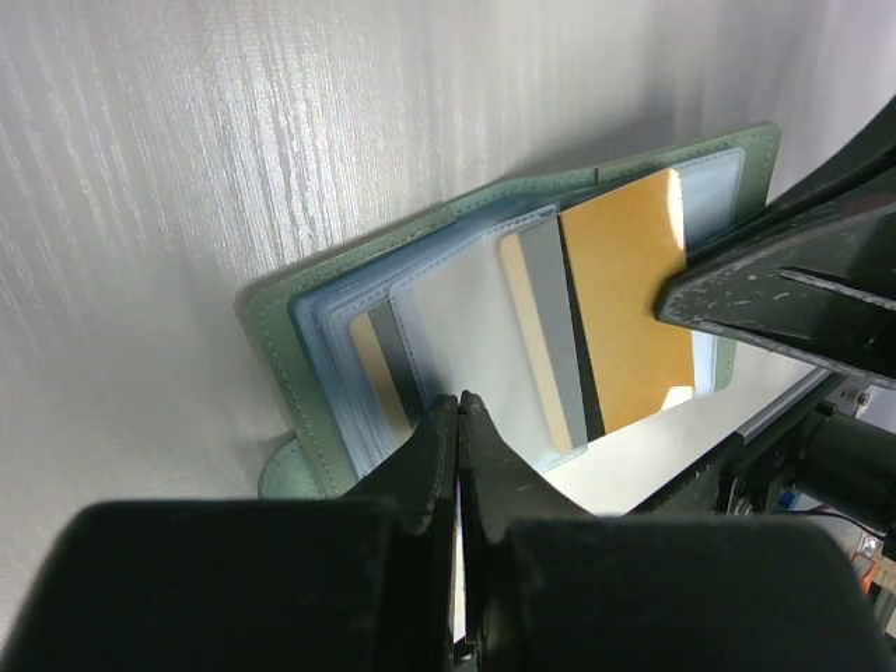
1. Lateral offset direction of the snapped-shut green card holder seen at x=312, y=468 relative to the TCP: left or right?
left
